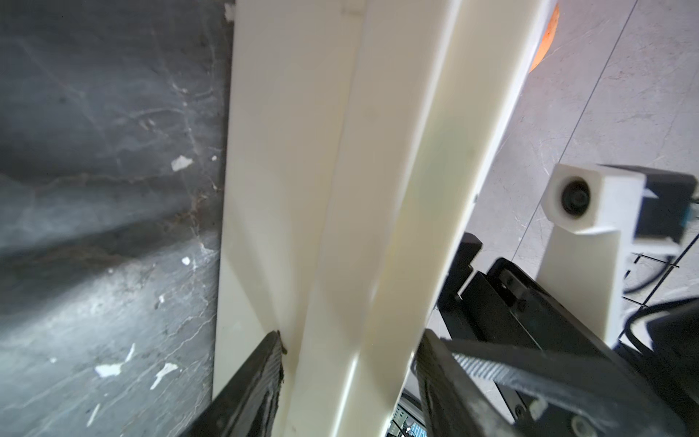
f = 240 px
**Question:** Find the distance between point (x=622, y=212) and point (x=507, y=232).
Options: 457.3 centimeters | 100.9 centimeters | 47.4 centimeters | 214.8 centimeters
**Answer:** 47.4 centimeters

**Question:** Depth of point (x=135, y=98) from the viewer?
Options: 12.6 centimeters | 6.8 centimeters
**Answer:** 6.8 centimeters

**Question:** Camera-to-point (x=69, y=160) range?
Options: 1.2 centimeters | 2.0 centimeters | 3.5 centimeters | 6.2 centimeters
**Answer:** 6.2 centimeters

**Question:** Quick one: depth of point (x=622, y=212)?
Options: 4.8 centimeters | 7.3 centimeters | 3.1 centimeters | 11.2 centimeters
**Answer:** 11.2 centimeters

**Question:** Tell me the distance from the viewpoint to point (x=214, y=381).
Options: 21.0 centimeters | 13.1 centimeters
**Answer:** 13.1 centimeters

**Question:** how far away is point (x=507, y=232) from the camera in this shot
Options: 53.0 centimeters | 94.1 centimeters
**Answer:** 53.0 centimeters

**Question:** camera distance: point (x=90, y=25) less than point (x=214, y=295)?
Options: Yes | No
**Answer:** Yes

